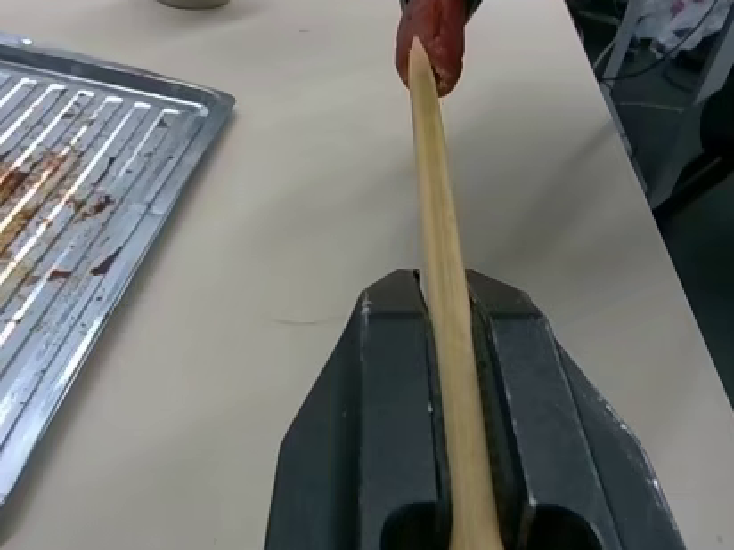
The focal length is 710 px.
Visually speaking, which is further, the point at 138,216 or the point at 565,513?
the point at 138,216

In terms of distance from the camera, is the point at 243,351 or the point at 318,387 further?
the point at 243,351

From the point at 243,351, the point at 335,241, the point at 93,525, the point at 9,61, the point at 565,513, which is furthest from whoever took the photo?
the point at 9,61

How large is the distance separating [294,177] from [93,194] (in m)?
0.08

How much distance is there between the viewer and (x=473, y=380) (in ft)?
0.24

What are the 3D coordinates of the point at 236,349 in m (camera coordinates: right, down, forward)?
(-0.039, 0.022, 0.210)

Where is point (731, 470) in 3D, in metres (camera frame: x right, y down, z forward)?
(0.107, 0.058, 0.203)

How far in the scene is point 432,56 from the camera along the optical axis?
0.15m

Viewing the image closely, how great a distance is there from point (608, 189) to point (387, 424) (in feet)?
0.92

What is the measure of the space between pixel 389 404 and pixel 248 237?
7.59 inches

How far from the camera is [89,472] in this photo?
6.81 inches

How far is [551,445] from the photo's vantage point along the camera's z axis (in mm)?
63

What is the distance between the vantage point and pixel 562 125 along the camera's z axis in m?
0.36

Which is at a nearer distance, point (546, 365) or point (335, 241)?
point (546, 365)

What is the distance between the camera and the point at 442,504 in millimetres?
60

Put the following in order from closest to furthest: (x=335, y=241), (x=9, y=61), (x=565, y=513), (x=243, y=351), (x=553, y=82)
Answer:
1. (x=565, y=513)
2. (x=243, y=351)
3. (x=335, y=241)
4. (x=9, y=61)
5. (x=553, y=82)

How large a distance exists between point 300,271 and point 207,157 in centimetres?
8.2

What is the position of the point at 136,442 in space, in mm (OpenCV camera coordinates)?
(-59, 43, 181)

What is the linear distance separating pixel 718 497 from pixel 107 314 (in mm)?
184

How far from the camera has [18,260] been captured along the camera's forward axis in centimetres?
22.6

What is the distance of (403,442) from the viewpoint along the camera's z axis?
0.06 m

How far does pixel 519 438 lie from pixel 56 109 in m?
0.29

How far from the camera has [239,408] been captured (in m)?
0.19
